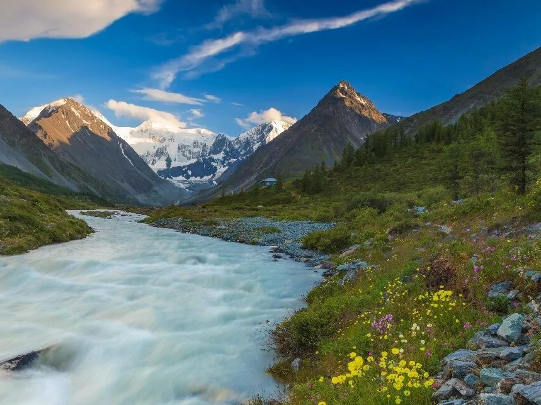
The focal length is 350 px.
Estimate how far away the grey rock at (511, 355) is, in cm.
507.0
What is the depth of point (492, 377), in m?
4.652
